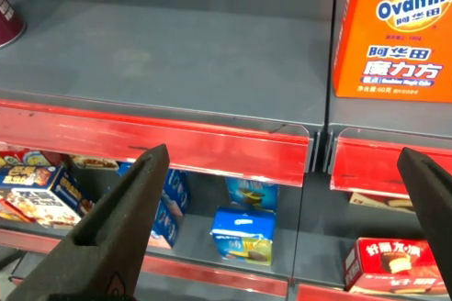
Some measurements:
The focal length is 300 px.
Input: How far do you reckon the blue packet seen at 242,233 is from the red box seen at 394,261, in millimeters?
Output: 248
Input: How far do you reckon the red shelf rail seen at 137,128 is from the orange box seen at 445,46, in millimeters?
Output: 222
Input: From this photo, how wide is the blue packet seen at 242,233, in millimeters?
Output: 98
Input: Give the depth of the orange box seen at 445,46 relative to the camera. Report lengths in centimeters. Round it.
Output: 19
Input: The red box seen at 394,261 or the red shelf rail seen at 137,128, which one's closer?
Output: red shelf rail
